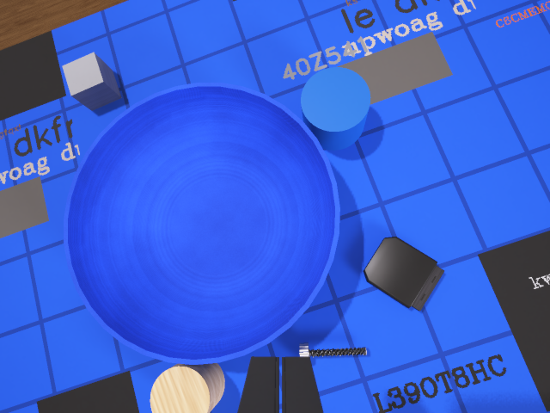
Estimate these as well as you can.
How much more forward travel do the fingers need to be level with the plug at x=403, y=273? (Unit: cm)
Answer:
Approximately 15.2 cm
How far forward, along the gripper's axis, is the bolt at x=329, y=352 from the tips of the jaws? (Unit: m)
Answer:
Approximately 0.134 m
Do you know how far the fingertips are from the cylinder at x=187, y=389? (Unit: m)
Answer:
Approximately 0.158 m
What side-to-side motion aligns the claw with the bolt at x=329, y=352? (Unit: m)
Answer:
0.034 m to the right
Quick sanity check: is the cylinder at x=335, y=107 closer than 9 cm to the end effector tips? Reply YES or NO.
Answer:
NO
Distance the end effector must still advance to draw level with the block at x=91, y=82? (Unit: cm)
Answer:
Approximately 22.4 cm
